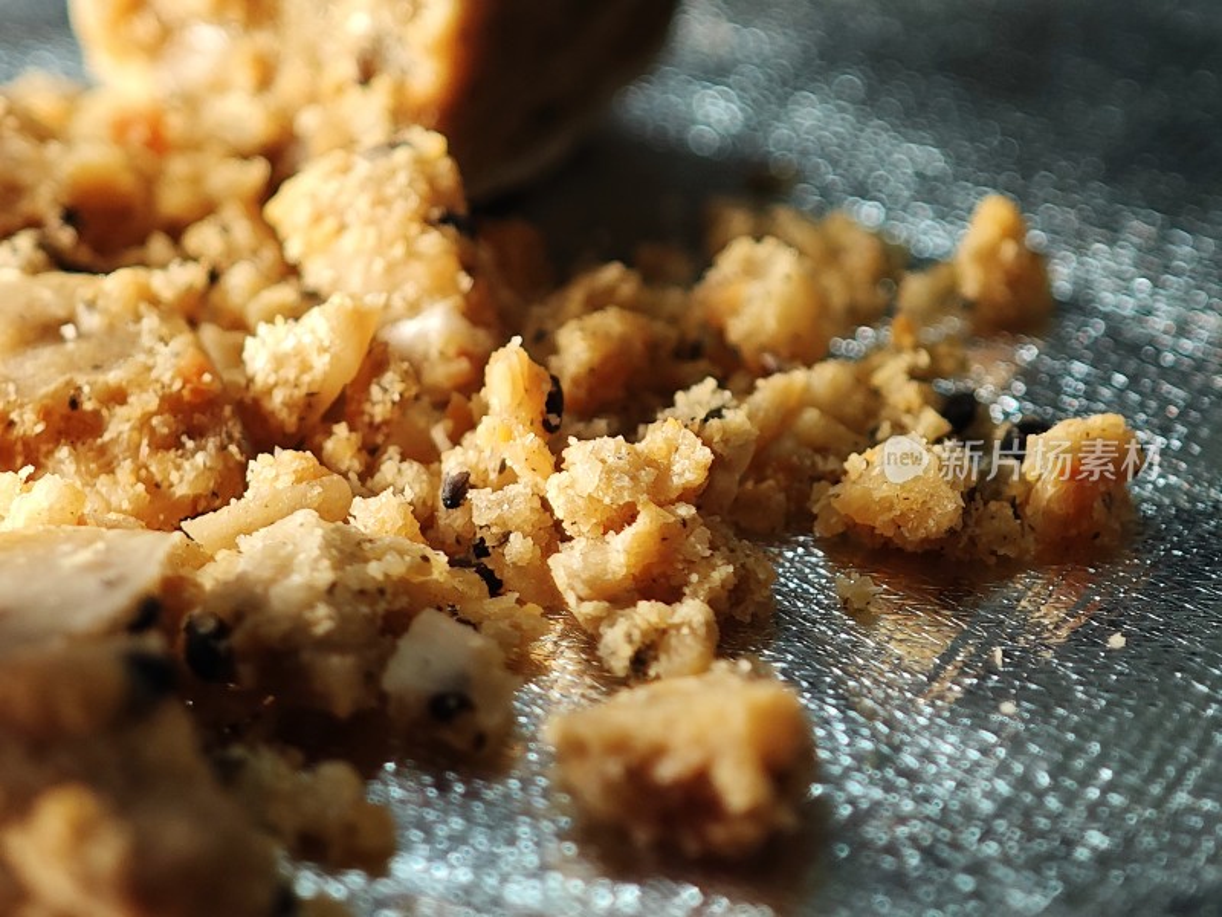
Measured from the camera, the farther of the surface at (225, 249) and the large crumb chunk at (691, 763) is the surface at (225, 249).
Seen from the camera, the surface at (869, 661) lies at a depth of 120 mm.
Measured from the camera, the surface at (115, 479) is 122 mm away.
